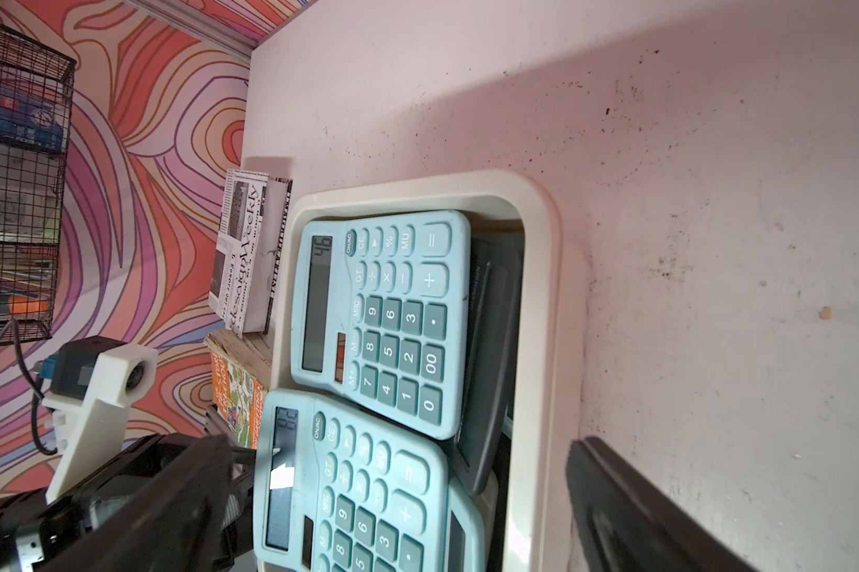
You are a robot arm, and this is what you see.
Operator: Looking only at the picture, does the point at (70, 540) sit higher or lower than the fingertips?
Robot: In the picture, the point at (70, 540) appears lower than the fingertips.
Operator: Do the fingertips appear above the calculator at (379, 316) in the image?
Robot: Nope.
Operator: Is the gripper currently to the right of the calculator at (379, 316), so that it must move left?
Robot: yep
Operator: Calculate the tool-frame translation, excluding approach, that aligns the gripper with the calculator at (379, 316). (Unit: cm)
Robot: The gripper should go 1.9 cm to the left and 4.8 cm down.
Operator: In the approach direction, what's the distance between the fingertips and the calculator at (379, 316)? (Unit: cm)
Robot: 12.9 cm more.
